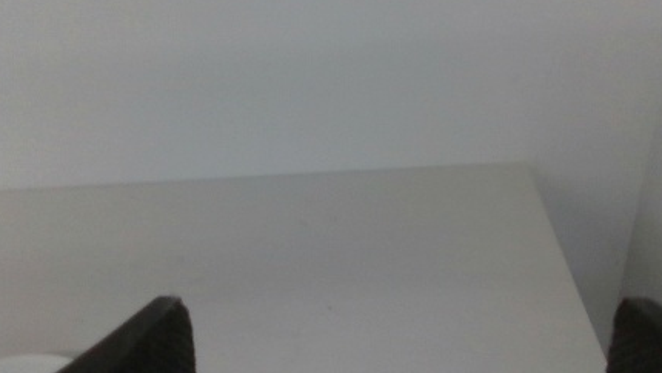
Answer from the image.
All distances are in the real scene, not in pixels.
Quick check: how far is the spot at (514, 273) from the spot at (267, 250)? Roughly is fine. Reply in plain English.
Somewhere around 240 millimetres.
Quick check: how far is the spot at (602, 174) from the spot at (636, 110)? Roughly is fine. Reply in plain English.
Somewhere around 90 millimetres.
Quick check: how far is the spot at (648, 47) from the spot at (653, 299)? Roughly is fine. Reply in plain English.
Somewhere around 299 millimetres.
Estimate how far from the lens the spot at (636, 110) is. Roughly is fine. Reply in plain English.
Looks like 743 millimetres.
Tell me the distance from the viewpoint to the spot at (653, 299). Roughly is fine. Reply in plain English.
803 millimetres from the camera.
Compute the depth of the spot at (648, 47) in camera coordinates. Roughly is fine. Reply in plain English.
It's about 694 millimetres away.
